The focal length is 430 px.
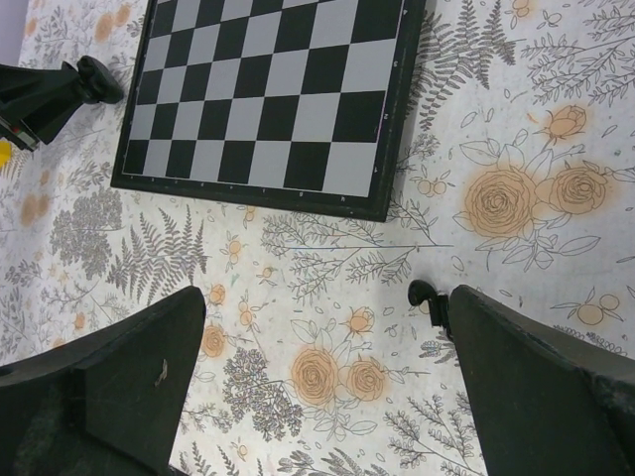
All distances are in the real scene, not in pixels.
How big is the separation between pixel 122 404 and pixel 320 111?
0.253 metres

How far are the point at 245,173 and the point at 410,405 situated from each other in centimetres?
20.8

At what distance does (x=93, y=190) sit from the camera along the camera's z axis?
1.661 feet

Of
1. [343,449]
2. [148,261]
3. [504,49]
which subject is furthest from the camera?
[148,261]

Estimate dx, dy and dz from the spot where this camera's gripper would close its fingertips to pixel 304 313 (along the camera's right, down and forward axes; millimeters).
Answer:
(-13, 36, 169)

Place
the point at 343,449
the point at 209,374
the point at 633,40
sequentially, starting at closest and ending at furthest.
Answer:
1. the point at 633,40
2. the point at 343,449
3. the point at 209,374

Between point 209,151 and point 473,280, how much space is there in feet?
0.784

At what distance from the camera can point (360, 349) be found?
28.9 cm

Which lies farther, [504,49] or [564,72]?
[504,49]

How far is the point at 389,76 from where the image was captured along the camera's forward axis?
28.0 cm

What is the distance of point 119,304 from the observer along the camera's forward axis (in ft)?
1.471

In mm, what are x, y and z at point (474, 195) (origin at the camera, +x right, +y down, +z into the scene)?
(96, -26, 260)

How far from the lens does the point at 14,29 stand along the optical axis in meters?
0.715

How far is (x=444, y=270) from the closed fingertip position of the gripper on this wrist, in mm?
138

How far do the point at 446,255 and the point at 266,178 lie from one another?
5.77 inches

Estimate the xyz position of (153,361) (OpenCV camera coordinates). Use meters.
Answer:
(-0.041, 0.031, 0.108)

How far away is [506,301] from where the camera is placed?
24.2 cm

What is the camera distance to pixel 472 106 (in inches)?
10.53

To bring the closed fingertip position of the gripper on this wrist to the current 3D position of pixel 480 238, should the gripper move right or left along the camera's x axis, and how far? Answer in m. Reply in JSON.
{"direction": "right", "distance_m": 0.095}

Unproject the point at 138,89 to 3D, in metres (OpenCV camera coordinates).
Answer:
(-0.182, -0.151, 0.442)

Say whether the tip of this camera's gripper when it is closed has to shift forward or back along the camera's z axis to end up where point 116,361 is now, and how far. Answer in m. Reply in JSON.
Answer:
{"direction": "back", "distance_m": 0.059}

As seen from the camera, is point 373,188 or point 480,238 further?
point 373,188

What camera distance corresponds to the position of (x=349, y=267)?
302 mm

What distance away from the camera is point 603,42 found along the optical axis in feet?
0.758

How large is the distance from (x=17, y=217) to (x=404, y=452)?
2.016ft

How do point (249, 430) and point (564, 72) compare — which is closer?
point (564, 72)

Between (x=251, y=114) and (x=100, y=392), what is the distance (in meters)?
0.293
